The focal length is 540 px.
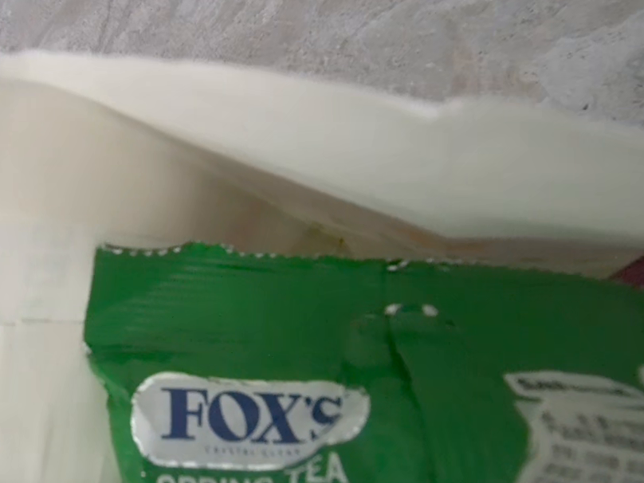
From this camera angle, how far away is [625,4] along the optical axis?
0.316 metres

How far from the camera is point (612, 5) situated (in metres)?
0.317

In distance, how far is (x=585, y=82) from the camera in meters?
0.315

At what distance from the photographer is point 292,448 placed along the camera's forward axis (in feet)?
0.271

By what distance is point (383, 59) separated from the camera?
0.334 meters

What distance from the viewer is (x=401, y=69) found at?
33.2cm

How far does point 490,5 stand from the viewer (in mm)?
327

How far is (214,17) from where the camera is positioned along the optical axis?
0.359m

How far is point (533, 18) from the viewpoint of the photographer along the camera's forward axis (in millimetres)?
322
